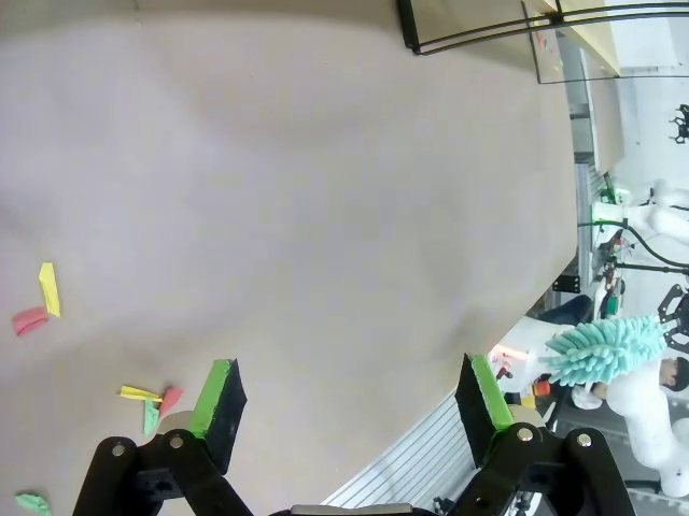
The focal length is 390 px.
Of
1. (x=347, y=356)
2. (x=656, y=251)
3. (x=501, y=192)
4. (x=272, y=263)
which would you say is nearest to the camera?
(x=272, y=263)

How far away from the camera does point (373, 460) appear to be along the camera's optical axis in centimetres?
37.3

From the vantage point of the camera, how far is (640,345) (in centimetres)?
43.2

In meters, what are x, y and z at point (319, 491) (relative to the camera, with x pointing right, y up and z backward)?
(-0.024, -0.215, -0.325)

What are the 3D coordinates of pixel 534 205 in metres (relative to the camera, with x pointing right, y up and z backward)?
(0.323, 0.099, -0.606)

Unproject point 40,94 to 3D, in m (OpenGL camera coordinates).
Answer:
(-0.167, 0.094, -0.153)

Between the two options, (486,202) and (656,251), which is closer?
(486,202)

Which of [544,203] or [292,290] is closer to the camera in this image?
[292,290]

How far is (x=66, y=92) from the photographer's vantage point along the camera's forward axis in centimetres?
16.4

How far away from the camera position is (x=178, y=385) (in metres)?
0.230

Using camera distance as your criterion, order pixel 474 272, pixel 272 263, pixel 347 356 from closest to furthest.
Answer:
pixel 272 263, pixel 347 356, pixel 474 272

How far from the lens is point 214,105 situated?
0.753 feet

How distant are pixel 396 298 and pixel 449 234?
107mm

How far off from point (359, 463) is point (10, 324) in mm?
330

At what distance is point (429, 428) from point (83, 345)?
0.673 m

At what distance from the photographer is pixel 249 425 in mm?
269

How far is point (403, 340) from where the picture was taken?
385 millimetres

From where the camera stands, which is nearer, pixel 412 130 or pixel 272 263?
pixel 272 263

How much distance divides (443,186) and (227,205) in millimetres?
248

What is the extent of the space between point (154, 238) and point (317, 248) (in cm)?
12.6

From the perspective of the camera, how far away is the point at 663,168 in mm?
1593

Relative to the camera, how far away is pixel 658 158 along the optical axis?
160.1 centimetres

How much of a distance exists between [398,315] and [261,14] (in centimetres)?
29.2
